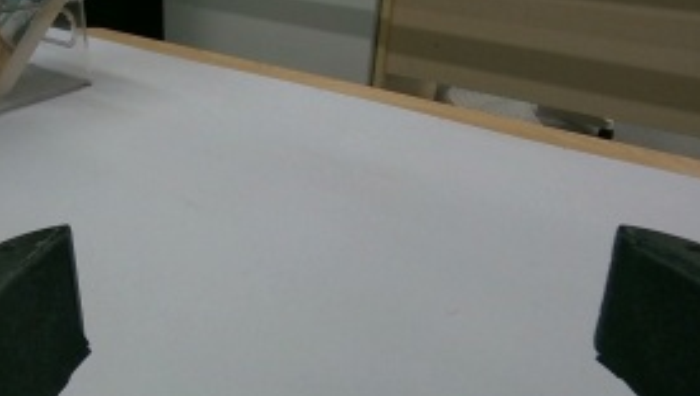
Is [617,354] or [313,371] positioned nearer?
[617,354]

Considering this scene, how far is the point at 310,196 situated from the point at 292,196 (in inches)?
0.41

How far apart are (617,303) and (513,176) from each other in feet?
0.930

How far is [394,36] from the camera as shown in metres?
1.534

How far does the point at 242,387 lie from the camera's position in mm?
195

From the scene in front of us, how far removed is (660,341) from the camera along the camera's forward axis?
0.280 feet

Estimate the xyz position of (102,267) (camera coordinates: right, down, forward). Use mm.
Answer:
(-115, 32, 244)

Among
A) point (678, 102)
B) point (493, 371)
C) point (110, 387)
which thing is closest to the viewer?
point (110, 387)

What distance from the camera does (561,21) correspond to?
1.345 metres

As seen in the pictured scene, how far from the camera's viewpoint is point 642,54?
4.283ft

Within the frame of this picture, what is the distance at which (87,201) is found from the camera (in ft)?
0.965

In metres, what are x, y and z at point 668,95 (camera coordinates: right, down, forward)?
(0.708, -0.230, 1.324)

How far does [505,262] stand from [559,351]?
60 millimetres

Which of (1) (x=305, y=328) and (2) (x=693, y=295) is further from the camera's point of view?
(1) (x=305, y=328)

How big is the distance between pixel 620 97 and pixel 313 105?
3.739 feet

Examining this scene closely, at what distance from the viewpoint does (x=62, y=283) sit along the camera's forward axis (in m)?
0.082

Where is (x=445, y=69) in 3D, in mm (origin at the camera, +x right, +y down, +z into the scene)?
(249, -343, 1521)

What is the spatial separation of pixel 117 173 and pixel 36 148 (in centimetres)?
7.1

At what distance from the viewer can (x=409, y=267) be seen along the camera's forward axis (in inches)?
10.58

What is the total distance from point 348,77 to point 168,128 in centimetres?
124.8

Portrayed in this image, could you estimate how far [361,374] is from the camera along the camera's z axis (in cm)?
20.6

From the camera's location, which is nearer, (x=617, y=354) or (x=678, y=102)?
(x=617, y=354)

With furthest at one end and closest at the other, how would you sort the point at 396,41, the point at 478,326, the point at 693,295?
the point at 396,41
the point at 478,326
the point at 693,295
